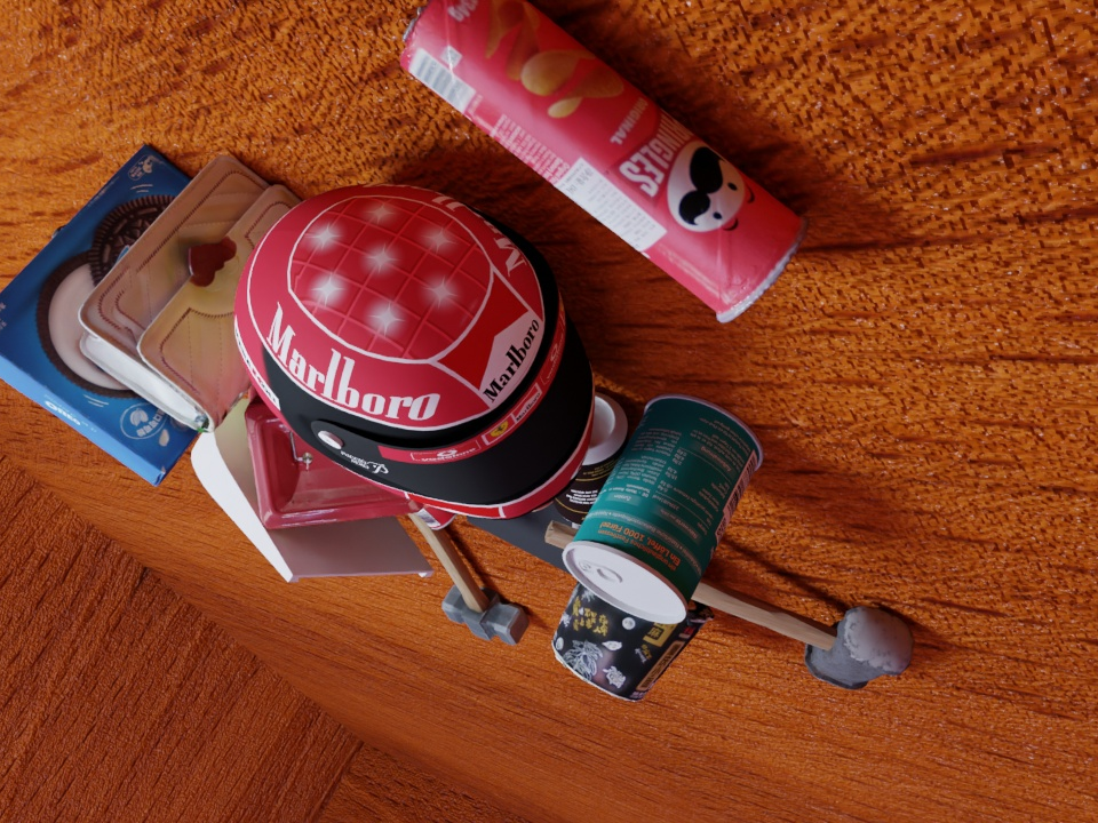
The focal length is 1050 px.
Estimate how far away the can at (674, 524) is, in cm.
80.1
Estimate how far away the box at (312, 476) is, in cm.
101.0
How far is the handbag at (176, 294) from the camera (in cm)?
86.1
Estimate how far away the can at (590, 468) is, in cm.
89.2
